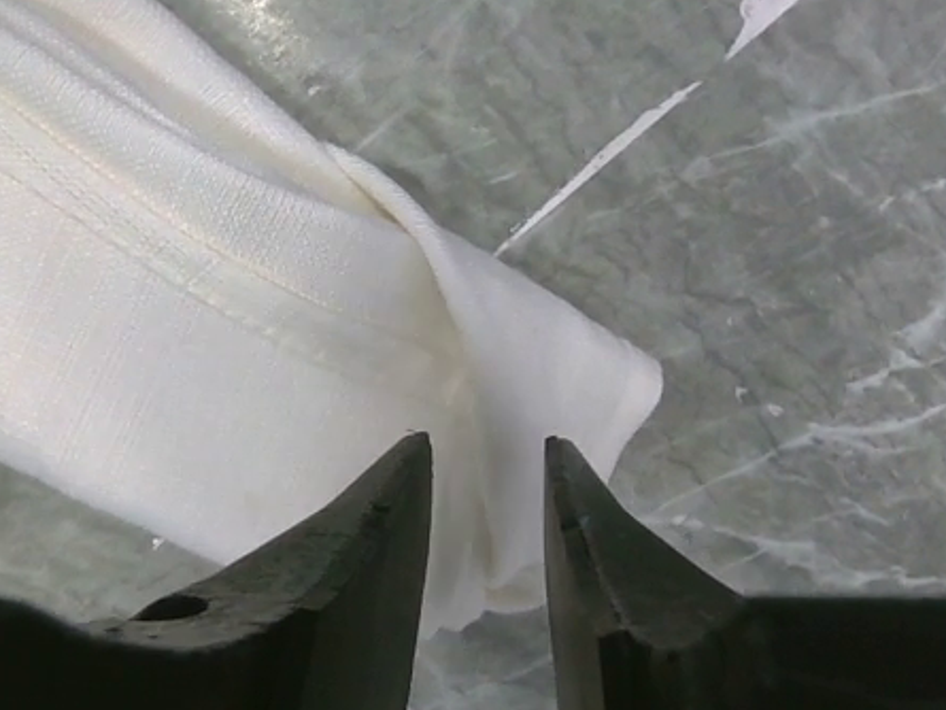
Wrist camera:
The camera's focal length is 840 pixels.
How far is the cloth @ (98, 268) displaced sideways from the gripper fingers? 0.073 m left
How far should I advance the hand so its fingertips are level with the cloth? 0.031 m
